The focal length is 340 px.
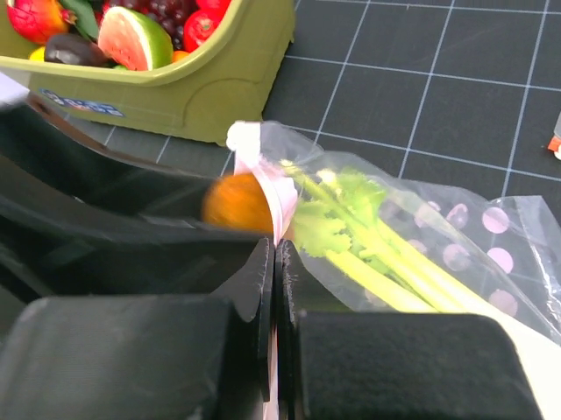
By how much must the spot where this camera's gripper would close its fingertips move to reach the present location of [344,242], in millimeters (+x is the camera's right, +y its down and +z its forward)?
(59, 12, 163)

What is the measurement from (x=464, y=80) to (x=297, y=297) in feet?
1.379

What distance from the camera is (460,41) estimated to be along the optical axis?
1.383 feet

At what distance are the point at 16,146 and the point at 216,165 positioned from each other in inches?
12.14

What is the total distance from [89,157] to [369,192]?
0.258 m

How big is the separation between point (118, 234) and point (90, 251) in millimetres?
10

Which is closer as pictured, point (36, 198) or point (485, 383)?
point (485, 383)

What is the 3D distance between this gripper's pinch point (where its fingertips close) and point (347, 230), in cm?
18.1

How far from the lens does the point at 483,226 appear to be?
337 mm

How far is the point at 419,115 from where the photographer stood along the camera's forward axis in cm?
40.2

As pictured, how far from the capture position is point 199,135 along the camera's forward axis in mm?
417

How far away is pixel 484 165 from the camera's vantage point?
36.5 centimetres

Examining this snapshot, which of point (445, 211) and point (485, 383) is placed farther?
point (445, 211)

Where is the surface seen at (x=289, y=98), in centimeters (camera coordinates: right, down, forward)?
(1.1, -14.8, 45.7)

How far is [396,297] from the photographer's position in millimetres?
297

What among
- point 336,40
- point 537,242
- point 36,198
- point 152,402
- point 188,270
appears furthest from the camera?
point 336,40

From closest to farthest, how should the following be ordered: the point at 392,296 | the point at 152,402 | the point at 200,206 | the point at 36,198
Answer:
the point at 152,402 < the point at 36,198 < the point at 200,206 < the point at 392,296

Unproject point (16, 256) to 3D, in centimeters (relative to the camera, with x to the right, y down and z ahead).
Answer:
(-7.7, 1.4, 9.8)

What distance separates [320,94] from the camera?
0.447 meters

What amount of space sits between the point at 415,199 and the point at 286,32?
0.260m

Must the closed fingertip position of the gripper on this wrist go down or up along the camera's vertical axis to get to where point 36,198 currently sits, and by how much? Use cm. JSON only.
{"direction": "up", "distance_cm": 2.1}

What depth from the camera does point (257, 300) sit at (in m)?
0.082

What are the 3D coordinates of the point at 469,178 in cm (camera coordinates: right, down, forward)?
(20.1, -3.3, 36.5)

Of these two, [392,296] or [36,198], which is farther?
[392,296]

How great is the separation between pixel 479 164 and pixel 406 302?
18.1cm

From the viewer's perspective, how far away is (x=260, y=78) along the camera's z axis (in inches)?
15.43

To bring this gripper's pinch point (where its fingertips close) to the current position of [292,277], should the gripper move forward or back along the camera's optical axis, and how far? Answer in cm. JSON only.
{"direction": "back", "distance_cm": 5.1}
